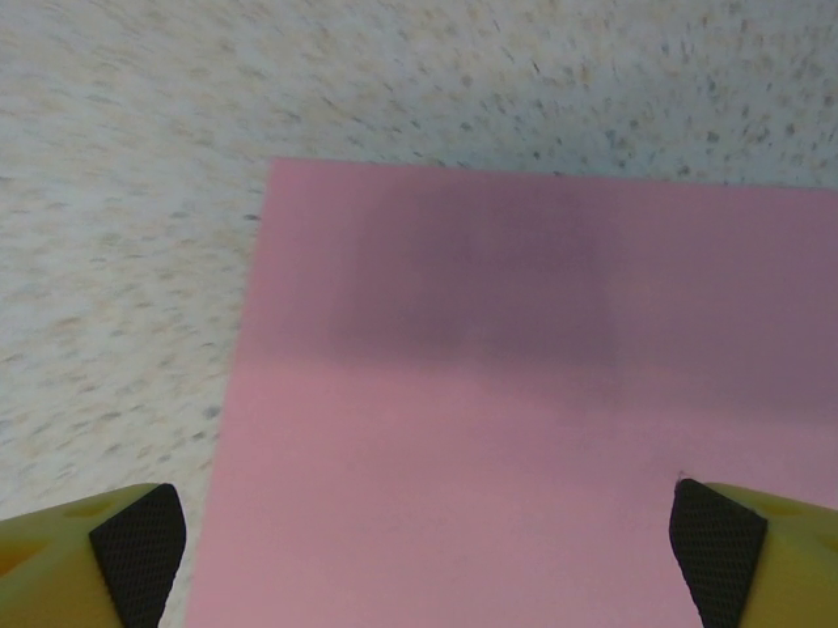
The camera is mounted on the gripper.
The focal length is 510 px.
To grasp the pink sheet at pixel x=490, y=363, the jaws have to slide right.
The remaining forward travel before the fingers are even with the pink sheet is 73 mm.
